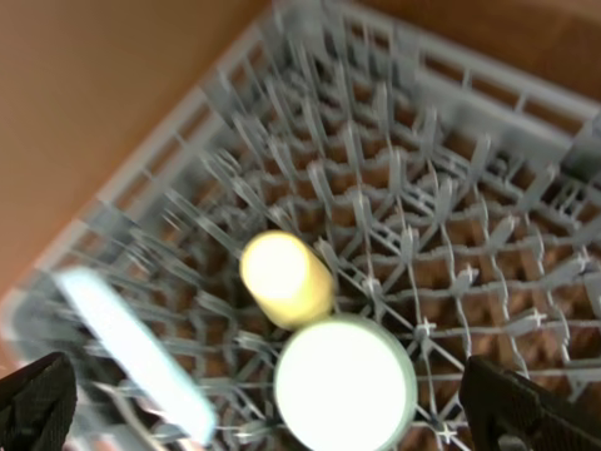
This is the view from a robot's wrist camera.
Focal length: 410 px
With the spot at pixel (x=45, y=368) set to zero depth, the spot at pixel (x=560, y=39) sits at 399 mm.
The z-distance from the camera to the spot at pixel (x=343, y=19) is 452 mm.
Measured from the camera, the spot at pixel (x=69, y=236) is 418 mm away.
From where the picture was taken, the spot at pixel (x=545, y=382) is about 357 mm away.
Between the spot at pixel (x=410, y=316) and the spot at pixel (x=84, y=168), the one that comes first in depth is the spot at pixel (x=410, y=316).
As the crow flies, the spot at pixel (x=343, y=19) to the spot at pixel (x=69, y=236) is 383 mm.
